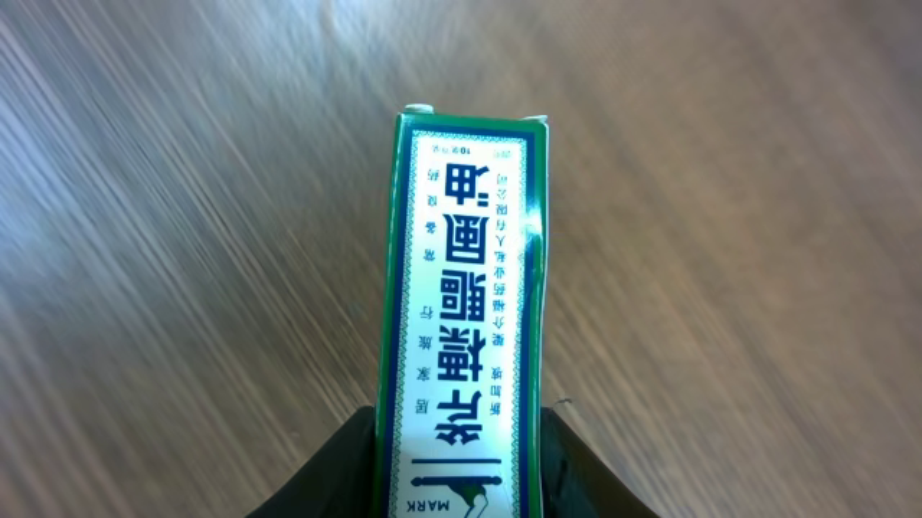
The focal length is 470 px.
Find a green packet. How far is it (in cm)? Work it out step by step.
Position in the image: (458, 389)
Endpoints: (385, 311), (542, 314)
Size in pixels = √((542 - 385)² + (314 - 311)²) = 157 px
Actual size ≈ 2.8 cm
Distance = focal length × actual size / size in pixels = 470 × 2.8 / 157 = 8.4 cm
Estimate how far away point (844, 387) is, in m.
0.154
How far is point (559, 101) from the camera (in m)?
0.152
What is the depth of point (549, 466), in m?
0.076
